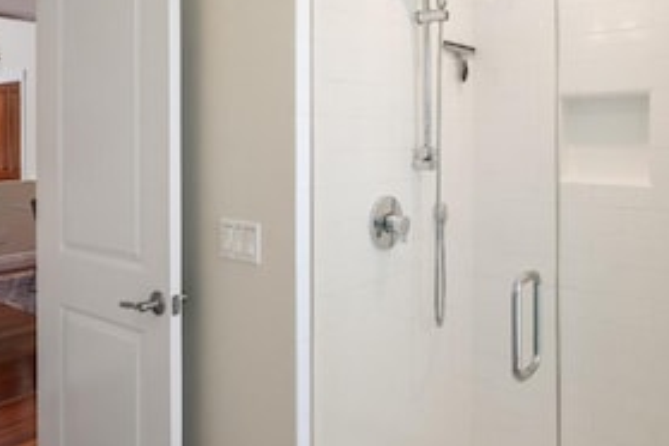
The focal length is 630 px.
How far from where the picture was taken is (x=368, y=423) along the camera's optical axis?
6.77ft

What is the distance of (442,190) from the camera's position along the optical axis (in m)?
2.19

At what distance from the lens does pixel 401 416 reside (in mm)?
2199

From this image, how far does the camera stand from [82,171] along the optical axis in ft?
6.92

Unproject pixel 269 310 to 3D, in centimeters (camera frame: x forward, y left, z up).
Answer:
(183, 17, -23)

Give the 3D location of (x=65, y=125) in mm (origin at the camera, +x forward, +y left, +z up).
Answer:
(2155, 901, 340)

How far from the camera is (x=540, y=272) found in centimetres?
210

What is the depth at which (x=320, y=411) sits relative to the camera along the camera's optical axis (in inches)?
74.1

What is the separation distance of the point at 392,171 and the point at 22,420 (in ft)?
7.95

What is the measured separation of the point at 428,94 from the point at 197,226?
87 cm

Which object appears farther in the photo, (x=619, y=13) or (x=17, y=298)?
(x=17, y=298)

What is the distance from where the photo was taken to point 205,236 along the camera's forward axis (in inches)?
77.3

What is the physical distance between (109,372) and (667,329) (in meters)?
1.72

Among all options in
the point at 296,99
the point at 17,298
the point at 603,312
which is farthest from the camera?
the point at 17,298

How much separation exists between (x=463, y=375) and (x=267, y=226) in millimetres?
1022

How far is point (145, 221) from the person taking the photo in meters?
1.90

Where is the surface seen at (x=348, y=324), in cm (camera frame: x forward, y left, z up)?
(195, -5, -29)

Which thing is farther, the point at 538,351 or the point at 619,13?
the point at 538,351

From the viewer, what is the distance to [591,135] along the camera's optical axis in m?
1.93

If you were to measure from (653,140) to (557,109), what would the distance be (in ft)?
1.00

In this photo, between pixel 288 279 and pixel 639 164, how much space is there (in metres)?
1.11

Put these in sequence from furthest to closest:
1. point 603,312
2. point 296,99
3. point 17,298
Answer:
point 17,298, point 603,312, point 296,99

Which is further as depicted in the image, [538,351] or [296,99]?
[538,351]
